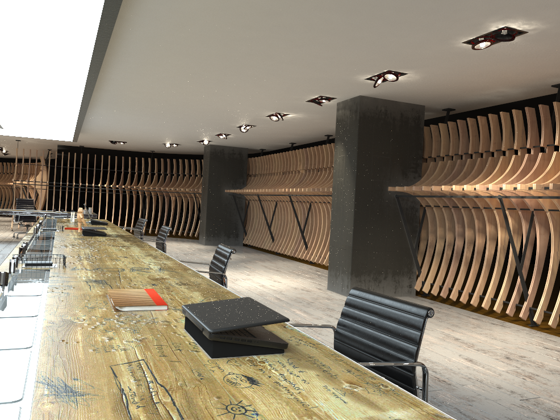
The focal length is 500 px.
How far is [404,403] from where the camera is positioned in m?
1.22

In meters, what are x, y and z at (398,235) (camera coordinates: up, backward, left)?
(-0.36, -7.21, -1.69)

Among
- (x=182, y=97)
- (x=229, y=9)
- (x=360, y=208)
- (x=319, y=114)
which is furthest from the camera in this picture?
(x=319, y=114)

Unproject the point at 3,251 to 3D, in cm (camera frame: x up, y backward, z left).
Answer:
(-82, -993, 546)

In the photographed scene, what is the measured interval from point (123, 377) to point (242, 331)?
0.44 meters

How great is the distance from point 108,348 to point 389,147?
240 inches

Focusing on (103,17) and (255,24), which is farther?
(255,24)

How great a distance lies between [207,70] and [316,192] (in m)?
4.46

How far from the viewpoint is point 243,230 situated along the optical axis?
14.2 m

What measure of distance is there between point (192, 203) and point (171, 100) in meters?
8.36

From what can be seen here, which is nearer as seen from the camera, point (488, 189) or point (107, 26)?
point (107, 26)

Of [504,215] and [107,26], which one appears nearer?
[107,26]

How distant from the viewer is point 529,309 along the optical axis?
18.8 feet

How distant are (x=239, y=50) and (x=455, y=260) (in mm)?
4054

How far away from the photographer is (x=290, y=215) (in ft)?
39.2

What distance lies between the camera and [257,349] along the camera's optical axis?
1.54 meters

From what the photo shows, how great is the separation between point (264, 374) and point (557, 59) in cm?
486

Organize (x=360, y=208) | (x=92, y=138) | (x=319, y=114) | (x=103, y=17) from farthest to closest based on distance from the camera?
(x=92, y=138) → (x=319, y=114) → (x=360, y=208) → (x=103, y=17)

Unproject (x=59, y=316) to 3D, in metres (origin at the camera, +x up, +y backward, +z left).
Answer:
(-0.40, -1.88, 0.82)

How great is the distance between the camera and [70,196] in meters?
30.7

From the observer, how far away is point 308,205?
35.8 feet

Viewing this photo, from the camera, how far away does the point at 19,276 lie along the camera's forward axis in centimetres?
268

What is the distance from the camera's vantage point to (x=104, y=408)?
1.10 metres
